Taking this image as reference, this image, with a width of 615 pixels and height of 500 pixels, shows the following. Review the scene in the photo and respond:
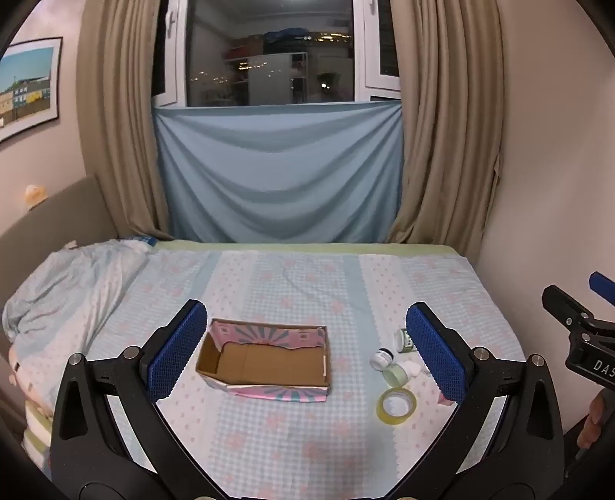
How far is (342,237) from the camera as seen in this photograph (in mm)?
1170

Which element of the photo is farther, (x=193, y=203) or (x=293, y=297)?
(x=193, y=203)

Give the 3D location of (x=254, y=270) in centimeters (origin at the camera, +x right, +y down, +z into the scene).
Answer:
(-19.9, 11.9, 88.7)

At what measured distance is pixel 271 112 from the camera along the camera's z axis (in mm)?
906

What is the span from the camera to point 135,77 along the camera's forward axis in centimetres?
70.3

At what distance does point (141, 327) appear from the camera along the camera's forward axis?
592 millimetres

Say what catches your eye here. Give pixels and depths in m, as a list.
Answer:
- cardboard box (265, 359): 0.571 m

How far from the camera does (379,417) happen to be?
1.303 ft

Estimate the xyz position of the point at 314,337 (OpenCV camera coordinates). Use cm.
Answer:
(2.0, 25.2, 57.7)

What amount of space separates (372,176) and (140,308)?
1100 mm

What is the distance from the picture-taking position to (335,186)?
1042 millimetres

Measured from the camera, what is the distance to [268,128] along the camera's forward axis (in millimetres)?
922

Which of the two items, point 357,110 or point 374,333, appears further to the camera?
point 357,110

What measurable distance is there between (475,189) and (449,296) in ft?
1.878

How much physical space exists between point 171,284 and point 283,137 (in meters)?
0.755

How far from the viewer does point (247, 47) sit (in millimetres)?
849

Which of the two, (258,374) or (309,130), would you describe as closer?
(258,374)

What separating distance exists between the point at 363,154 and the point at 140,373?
3.477 feet
